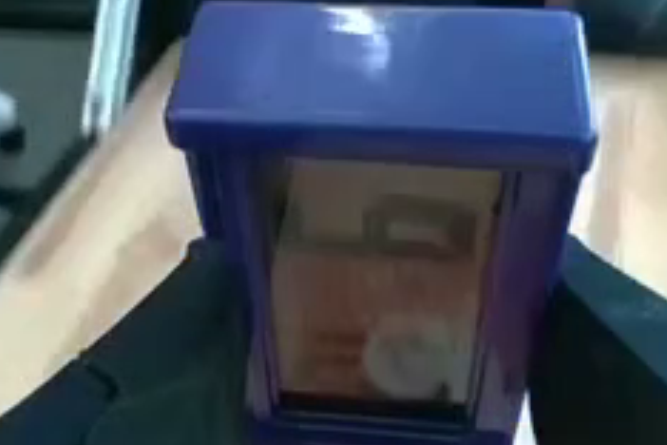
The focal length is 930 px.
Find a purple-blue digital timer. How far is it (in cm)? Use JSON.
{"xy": [383, 126], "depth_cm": 7.7}
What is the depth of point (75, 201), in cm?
54.3
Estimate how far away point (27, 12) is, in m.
0.733
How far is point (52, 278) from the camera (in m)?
0.493
